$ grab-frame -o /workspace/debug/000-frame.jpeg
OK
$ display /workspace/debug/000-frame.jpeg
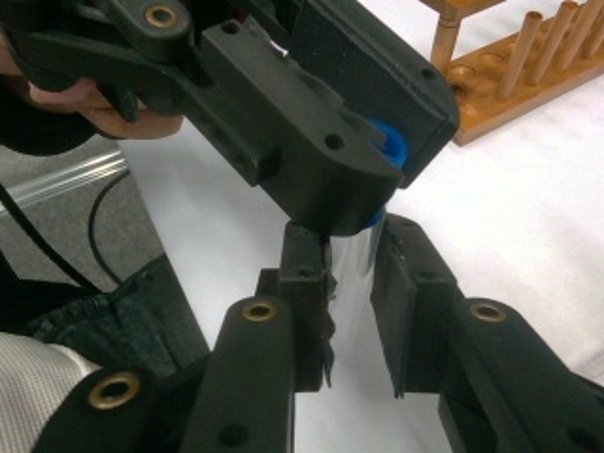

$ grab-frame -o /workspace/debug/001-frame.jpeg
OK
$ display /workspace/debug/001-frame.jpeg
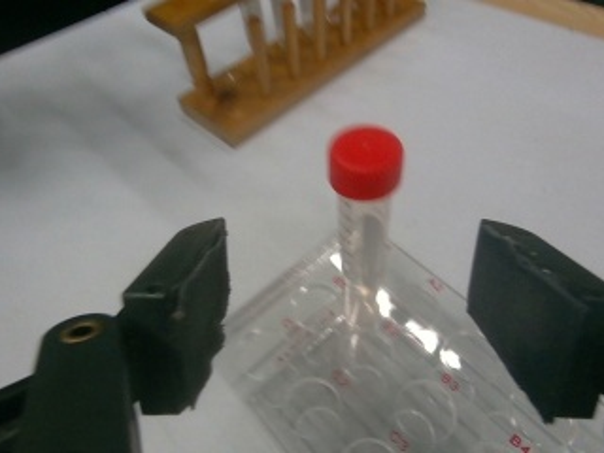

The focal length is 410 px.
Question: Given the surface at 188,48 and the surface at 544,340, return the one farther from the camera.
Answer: surface at 188,48

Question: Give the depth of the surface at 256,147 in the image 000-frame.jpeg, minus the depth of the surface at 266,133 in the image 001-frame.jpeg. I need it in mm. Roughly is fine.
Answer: -231

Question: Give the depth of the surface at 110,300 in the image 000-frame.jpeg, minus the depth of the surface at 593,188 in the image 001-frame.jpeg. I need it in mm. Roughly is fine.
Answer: 54

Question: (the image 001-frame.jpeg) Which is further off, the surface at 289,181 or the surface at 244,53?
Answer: surface at 244,53

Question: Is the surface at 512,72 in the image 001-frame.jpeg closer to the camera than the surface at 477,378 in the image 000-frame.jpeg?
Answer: no

